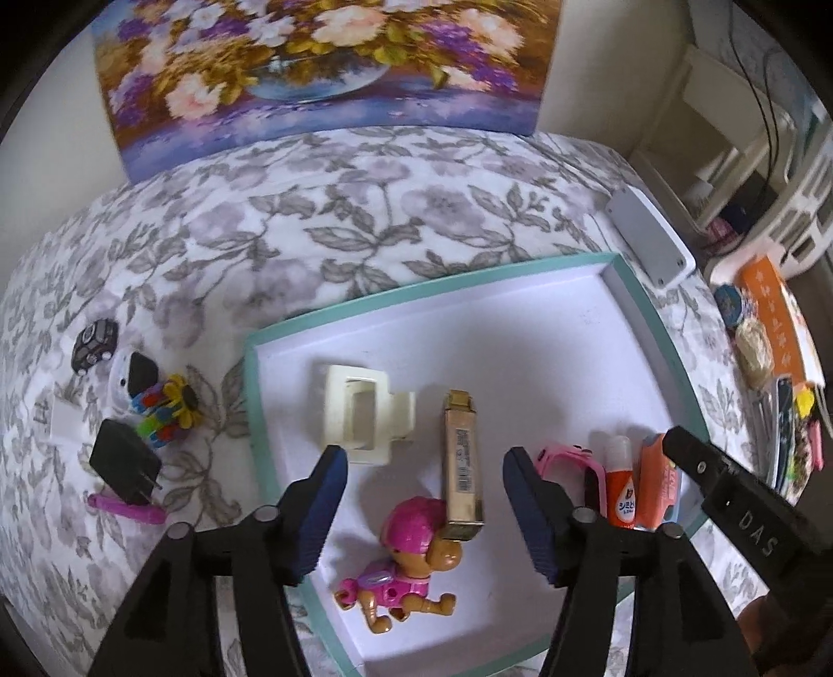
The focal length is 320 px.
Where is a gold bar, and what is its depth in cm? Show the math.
Position in the image: (461, 464)
Endpoints: (442, 465), (478, 465)
Size in the image = 478 - 442 = 36 px
Real size ≈ 1.6 cm
Distance = focal length · real size / size in the image = 320 · 1.6 / 36 = 14.2 cm
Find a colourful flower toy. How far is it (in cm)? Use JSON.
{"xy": [167, 412], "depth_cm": 14.4}
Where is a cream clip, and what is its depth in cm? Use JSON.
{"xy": [360, 417], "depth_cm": 16.1}
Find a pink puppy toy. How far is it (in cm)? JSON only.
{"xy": [406, 568], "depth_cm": 13.0}
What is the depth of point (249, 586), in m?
0.047
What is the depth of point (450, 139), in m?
0.305
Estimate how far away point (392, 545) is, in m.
0.132
